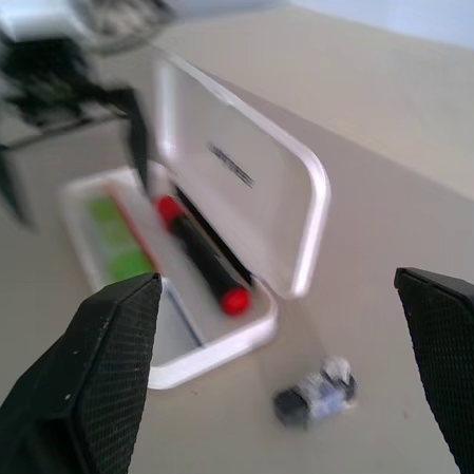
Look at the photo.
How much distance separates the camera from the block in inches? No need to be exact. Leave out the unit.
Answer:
7
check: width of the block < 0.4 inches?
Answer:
no
